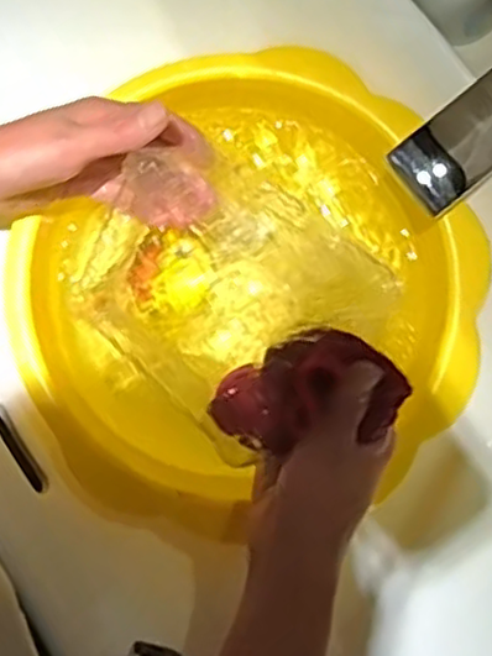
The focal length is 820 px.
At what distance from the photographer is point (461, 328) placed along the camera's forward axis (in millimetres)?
506

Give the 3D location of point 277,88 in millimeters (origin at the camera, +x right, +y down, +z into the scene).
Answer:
(20, -154, 514)

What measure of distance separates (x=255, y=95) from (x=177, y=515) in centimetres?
26.7

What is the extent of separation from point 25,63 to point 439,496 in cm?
41.1

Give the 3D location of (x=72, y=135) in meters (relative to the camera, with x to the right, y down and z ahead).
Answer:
(-0.091, -0.101, 0.420)

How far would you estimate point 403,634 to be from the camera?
51.9 centimetres

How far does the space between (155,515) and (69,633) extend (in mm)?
110

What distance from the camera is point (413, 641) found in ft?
1.690

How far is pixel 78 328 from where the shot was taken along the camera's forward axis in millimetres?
551

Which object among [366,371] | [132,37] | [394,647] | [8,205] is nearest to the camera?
[366,371]

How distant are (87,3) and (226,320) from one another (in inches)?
9.72

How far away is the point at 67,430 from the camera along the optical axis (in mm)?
508

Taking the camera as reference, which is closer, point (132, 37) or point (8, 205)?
point (8, 205)

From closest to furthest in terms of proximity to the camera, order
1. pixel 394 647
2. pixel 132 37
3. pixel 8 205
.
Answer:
pixel 8 205 → pixel 394 647 → pixel 132 37

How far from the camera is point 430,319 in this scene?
1.681ft

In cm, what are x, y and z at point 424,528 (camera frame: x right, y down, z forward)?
(11.3, 12.5, 55.5)

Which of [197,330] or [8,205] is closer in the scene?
[8,205]

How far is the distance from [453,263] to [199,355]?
17.8cm

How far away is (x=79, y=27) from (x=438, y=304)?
0.317 m

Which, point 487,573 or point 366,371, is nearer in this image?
point 366,371

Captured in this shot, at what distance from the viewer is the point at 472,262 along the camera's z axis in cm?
51.3

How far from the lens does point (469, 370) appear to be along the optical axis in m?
0.503

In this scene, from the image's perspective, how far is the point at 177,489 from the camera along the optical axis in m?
0.516
